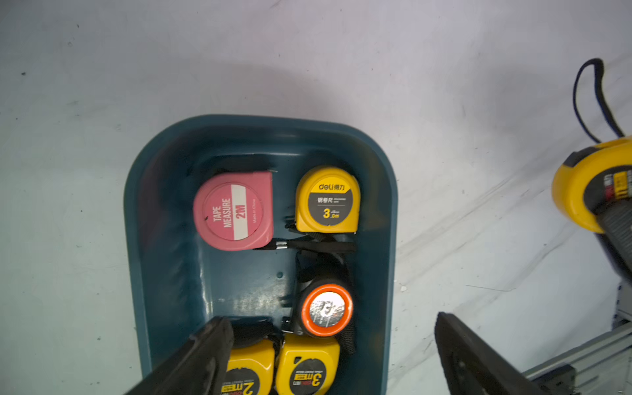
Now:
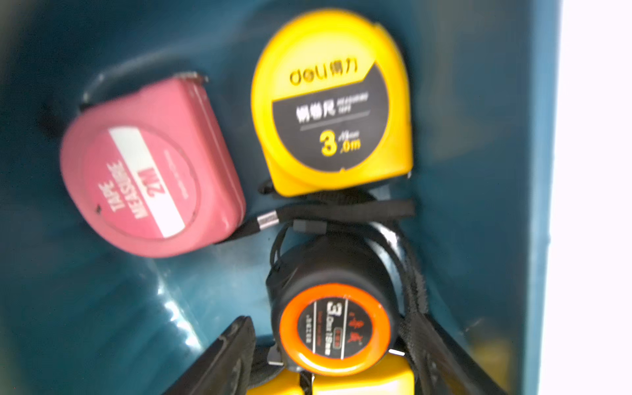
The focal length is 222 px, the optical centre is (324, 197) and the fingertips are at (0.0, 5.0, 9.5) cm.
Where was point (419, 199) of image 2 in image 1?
[356, 245]
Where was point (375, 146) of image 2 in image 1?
[344, 218]
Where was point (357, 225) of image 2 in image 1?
[327, 254]
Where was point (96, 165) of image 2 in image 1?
[216, 198]
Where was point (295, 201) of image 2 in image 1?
[300, 236]
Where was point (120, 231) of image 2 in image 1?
[211, 232]
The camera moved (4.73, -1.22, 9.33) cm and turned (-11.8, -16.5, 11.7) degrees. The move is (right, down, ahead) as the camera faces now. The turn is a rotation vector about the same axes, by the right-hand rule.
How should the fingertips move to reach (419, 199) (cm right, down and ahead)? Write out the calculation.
Match in image 1: (356, 245)
Lens distortion: small, but non-square pixels can throw off triangulation
Estimated depth ≈ 9.2 cm
Right of the camera = (x - centre x) × depth / focal length = (419 - 324) × 9.2 / 222 = 3.9 cm
Down from the camera = (y - centre y) × depth / focal length = (199 - 197) × 9.2 / 222 = 0.1 cm
Offset = (right, down, depth) - fingertips = (3.9, 0.1, 9.2) - (0.0, 5.0, 9.5) = (3.9, -4.9, -0.3) cm
Would closing now pinch that exact spot? no
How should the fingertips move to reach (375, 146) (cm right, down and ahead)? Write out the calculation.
Match in image 1: (344, 218)
Lens distortion: small
Corrected for the turn = (344, 218) rotated by (11.8, 16.5, -11.7) degrees = (411, 160)
Disparity in x = 411 - 375 = 36 px
Pixels from centre = 411 - 324 = 87 px
Depth = (focal length × move right - pixels from centre × move ahead) / disparity = (222 × 4.73 - 87 × 9.33) / 36 = (1050.06 - 811.71) / 36 = 238.35 / 36 = 6.6 cm
Right of the camera = (x - centre x) × depth / focal length = (375 - 324) × 6.6 / 222 = 1.5 cm
Down from the camera = (y - centre y) × depth / focal length = (146 - 197) × 6.6 / 222 = -1.5 cm
Offset = (right, down, depth) - fingertips = (1.5, -1.5, 6.6) - (0.0, 5.0, 9.5) = (1.5, -6.5, -2.9) cm
Would closing now pinch that exact spot? no
